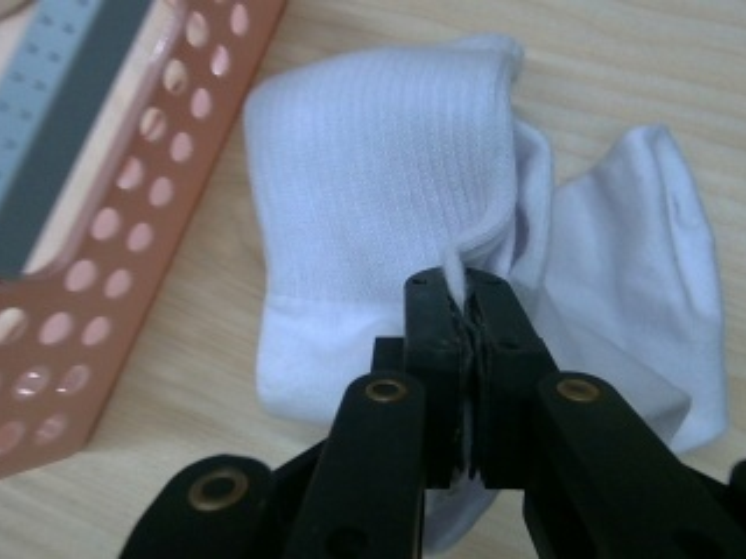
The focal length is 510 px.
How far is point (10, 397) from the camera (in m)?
0.124
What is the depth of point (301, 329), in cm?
14.7
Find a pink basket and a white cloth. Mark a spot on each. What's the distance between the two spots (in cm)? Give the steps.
Pink basket: pixel (22, 343), depth ≈ 12.1 cm
White cloth: pixel (402, 168), depth ≈ 13.0 cm
Difference across the image ≈ 10.1 cm
Depth difference = 13.0 - 12.1 = 0.9 cm
Distance = √(difference across the image² + depth difference²) = √(10.1² + 0.9²) = 10.1 cm
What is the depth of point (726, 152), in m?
0.160
